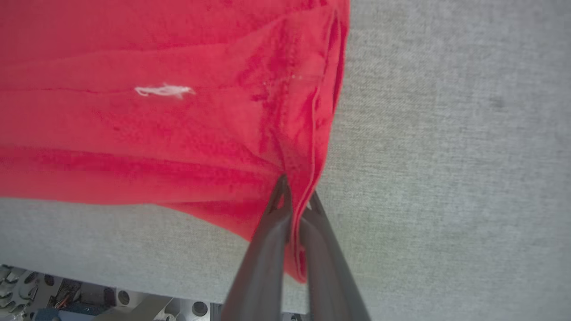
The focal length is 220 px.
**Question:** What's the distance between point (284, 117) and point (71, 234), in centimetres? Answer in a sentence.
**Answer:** Measured in 3D, the distance from point (284, 117) to point (71, 234) is 15.5 centimeters.

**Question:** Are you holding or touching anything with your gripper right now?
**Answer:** Yes, the gripper's dark fingers are at the edge of the red fabric and appear to be pinching it.

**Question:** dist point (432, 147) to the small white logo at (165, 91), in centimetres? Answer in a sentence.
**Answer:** The direct distance between point (432, 147) and the small white logo at (165, 91) works out to 12.2 centimeters.

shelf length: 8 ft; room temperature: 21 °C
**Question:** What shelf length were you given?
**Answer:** 8 ft

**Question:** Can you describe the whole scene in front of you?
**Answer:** A piece of red fabric, with a small white mark on it, lies across the left side of a plain grey surface. Dark gripper fingers reach up from the bottom of the view to the fabric's edge. In the bottom-left corner, past the edge of the surface, there is a cluttered area with metallic and dark parts and something red.

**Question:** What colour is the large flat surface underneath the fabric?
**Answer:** Grey

